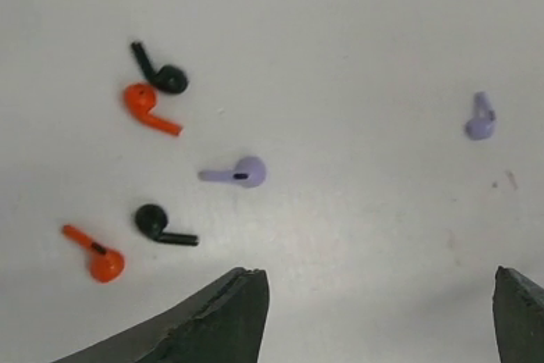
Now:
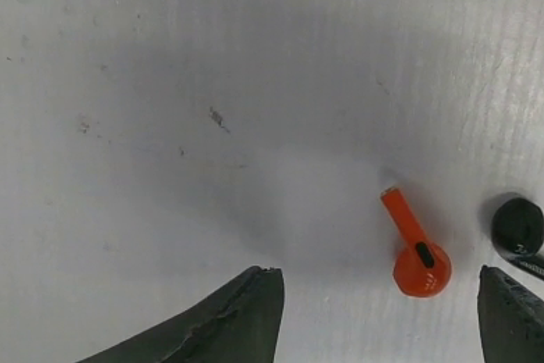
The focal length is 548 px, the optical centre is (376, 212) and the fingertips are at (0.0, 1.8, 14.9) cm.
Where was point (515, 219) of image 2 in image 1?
[149, 217]
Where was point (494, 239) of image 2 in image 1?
[142, 232]
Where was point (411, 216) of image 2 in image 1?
[85, 236]
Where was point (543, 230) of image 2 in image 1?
[167, 217]
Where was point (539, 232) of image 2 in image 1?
[165, 219]
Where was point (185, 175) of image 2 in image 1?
out of view
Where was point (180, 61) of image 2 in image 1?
out of view
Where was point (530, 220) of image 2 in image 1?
[158, 214]
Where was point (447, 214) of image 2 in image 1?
[107, 228]
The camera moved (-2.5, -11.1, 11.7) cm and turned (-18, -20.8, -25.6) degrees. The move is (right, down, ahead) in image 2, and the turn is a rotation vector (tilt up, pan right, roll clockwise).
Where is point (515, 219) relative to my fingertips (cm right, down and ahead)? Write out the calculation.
Same point in image 1: (149, 217)
Lens distortion: small
With the camera's turn undone = (149, 217) rotated by (18, 20.8, 25.6) degrees = (405, -7)
Parallax in y = -7 - 219 = -226 px
Pixels from centre = -7 - 212 = -219 px
Depth = (focal length * move down - pixels from centre * move ahead) / parallax = (548 * (-11.1) - (-219) * 11.7) / (-226) = (-6082.8 - (-2562.3)) / (-226) = -3520.5 / (-226) = 15.6 cm
Right of the camera = (x - centre x) * depth / focal length = (515 - 376) * 15.6 / 548 = 4.0 cm
Down from the camera = (y - centre y) * depth / focal length = (219 - 212) * 15.6 / 548 = 0.2 cm
Offset = (right, down, depth) - fingertips = (4.0, 0.2, 15.6) - (0.0, 1.8, 14.9) = (4.0, -1.6, 0.7) cm
If I closed now, would that point be between the fingertips? no
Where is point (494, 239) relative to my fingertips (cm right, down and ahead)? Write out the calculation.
Same point in image 1: (142, 232)
Lens distortion: small
With the camera's turn undone = (142, 232) rotated by (18, 20.8, 25.6) degrees = (394, 5)
Parallax in y = 5 - 239 = -234 px
Pixels from centre = 5 - 212 = -207 px
Depth = (focal length * move down - pixels from centre * move ahead) / parallax = (548 * (-11.1) - (-207) * 11.7) / (-234) = (-6082.8 - (-2421.9)) / (-234) = -3660.9 / (-234) = 15.6 cm
Right of the camera = (x - centre x) * depth / focal length = (494 - 376) * 15.6 / 548 = 3.4 cm
Down from the camera = (y - centre y) * depth / focal length = (239 - 212) * 15.6 / 548 = 0.8 cm
Offset = (right, down, depth) - fingertips = (3.4, 0.8, 15.6) - (0.0, 1.8, 14.9) = (3.4, -1.0, 0.7) cm
If I closed now, would that point be between the fingertips? maybe
